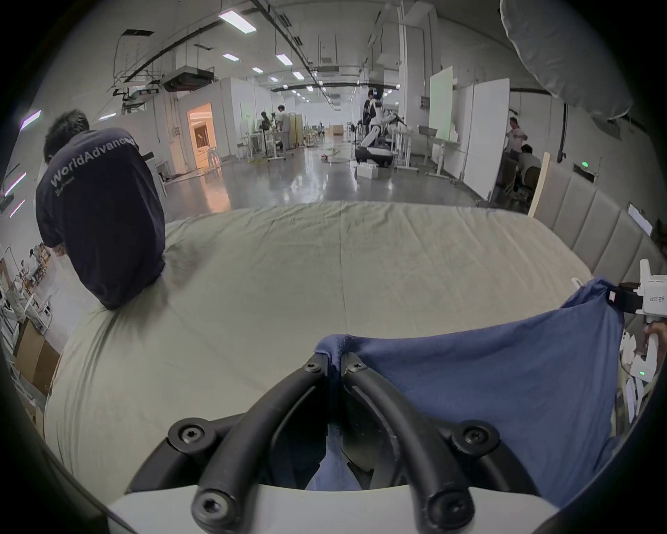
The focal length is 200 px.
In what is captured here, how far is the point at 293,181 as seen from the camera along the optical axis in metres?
2.877

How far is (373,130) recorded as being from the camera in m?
2.981

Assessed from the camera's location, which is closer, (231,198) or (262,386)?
(262,386)

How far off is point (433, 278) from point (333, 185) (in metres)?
2.473

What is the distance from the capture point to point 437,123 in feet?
8.996

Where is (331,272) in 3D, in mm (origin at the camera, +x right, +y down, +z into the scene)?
(-4, 10, 430)

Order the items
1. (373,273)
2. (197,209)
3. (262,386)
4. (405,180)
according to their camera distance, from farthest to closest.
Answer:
(405,180) → (197,209) → (373,273) → (262,386)

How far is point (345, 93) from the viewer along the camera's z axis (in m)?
4.622

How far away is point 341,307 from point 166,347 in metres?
0.359

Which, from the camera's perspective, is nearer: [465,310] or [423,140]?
[465,310]

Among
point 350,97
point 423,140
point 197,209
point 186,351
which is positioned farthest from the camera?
point 350,97

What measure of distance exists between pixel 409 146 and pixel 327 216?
153.10 inches

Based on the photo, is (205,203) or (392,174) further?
(392,174)

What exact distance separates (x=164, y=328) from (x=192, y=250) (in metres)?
0.299

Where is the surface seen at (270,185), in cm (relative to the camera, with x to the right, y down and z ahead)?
(-97.3, -126.5, 278.4)

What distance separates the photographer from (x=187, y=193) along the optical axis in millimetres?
3195

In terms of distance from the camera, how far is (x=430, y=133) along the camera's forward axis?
2.623 metres

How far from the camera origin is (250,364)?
0.269m

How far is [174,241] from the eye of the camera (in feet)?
1.939

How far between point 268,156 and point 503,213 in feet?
17.955

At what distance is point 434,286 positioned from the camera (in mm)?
387

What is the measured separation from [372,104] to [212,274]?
387.2cm

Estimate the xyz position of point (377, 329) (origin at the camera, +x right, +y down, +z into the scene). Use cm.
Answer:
(7.3, 10.3, 31.7)
